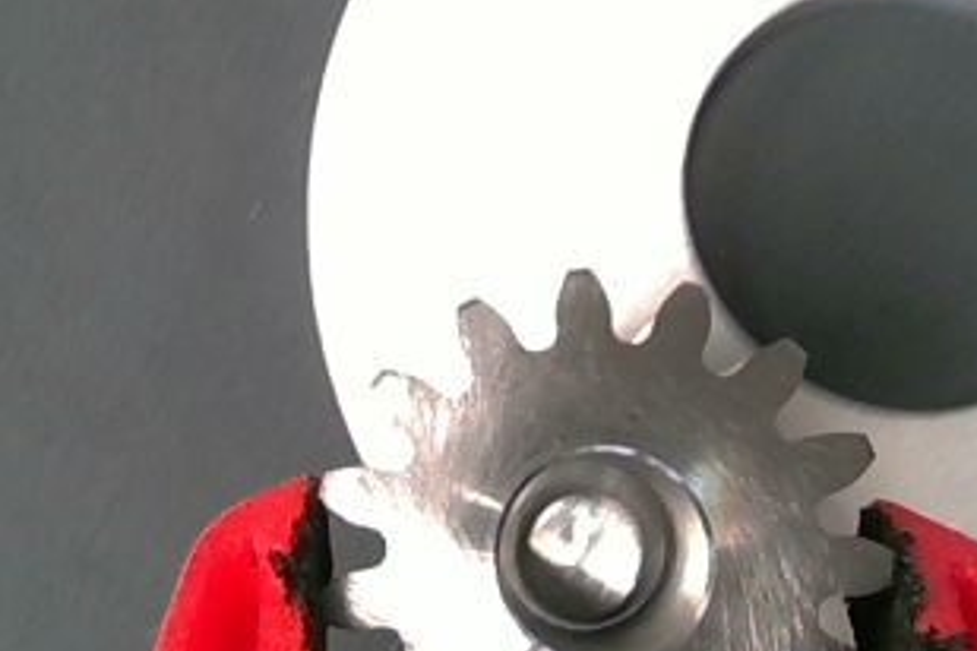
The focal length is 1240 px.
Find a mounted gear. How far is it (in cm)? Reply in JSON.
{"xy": [608, 573], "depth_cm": 8.4}
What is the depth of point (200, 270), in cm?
14.7
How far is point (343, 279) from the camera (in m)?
0.139
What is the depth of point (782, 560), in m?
0.085
